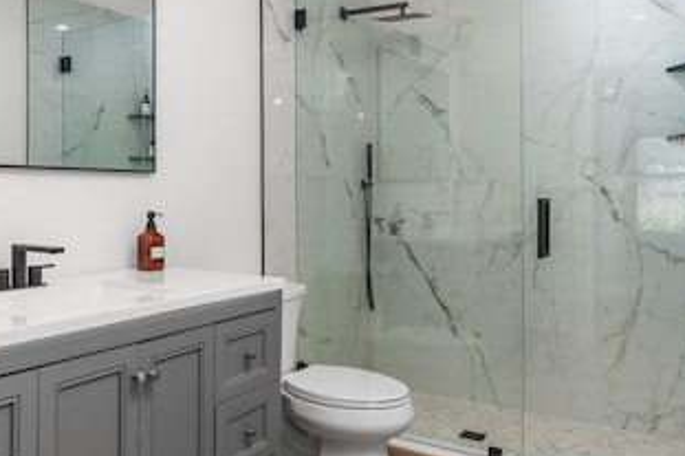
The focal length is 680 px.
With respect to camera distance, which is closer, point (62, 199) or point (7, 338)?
point (7, 338)

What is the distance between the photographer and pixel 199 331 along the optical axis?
1.73 metres

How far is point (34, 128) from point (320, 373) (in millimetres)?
1422

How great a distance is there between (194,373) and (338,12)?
2.14m

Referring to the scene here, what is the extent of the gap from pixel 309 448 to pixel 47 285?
1257 millimetres

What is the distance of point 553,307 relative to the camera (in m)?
3.22

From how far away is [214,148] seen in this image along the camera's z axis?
2616mm

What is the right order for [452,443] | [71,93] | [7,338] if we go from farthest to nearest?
[452,443]
[71,93]
[7,338]

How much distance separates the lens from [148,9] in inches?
88.2

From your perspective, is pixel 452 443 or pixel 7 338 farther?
pixel 452 443

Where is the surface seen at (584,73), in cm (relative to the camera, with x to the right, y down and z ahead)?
(103, -67, 307)

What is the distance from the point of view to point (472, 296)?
3262mm

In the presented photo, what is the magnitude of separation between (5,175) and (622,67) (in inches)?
98.6

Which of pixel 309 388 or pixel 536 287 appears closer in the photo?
pixel 309 388

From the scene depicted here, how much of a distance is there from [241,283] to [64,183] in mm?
620

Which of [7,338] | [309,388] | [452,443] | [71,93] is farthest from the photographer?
[452,443]

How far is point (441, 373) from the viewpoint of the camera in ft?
11.0

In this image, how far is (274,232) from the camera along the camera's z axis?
2989 mm

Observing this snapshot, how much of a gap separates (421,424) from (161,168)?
1632 mm

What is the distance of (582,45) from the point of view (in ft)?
10.1

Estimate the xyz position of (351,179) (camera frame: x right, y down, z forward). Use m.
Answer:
(0.03, -0.24, 3.36)

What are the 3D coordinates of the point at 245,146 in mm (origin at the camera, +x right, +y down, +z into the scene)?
(-412, -342, 2797)

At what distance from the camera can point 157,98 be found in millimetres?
2319
